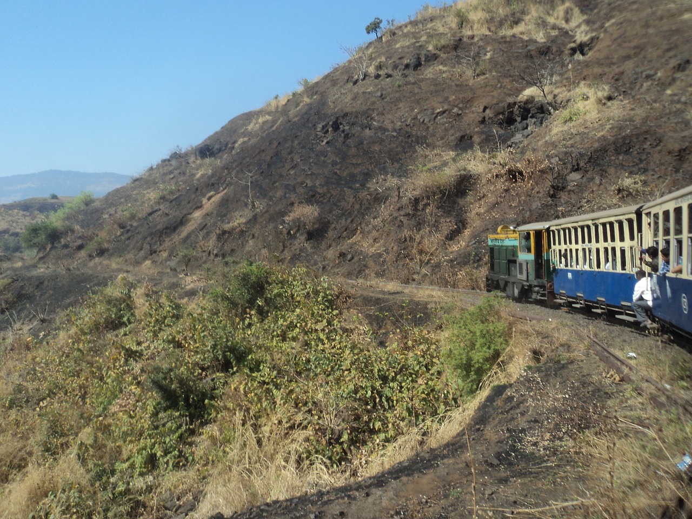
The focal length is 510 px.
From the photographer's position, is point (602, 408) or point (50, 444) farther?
point (50, 444)

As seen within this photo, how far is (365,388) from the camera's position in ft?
31.2

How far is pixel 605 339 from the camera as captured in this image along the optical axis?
8695 millimetres

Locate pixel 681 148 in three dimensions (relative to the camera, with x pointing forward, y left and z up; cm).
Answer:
(1878, -1225, 406)

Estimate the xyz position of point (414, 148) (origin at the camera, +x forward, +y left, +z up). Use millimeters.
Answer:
(31547, -4227, 6781)

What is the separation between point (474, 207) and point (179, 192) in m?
34.0

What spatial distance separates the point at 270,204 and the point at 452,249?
14.5m

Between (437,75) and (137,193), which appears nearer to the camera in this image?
(437,75)

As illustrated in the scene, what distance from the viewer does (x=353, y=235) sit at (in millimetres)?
26297

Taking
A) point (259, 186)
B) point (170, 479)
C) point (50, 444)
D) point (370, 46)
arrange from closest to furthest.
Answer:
point (170, 479)
point (50, 444)
point (259, 186)
point (370, 46)

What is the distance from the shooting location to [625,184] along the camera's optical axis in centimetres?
1823

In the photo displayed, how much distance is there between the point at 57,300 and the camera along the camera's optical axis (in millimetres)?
28266

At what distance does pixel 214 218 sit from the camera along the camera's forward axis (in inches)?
1379

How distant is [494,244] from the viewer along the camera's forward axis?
17312 millimetres

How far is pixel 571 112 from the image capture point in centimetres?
2405

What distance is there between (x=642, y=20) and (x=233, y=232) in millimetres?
26784

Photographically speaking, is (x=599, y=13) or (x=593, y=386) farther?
(x=599, y=13)

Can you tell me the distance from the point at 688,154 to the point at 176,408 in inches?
747

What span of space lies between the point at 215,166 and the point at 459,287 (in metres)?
37.7

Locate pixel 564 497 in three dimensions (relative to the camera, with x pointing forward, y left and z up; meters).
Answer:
(4.03, -1.71, -1.86)

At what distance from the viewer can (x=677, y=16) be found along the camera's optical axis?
27.9 meters

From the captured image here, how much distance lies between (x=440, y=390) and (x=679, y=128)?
17.1m

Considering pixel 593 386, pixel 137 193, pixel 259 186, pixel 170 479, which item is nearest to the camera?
pixel 593 386
